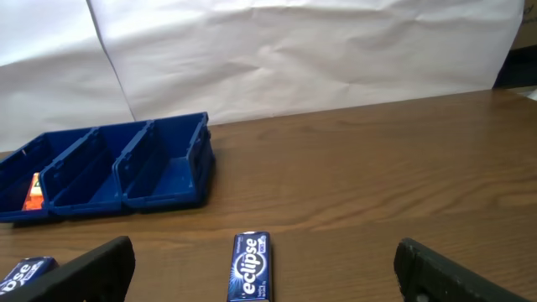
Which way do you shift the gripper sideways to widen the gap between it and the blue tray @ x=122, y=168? right
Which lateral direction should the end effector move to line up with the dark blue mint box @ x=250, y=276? left
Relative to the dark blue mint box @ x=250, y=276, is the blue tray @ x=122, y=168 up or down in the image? up
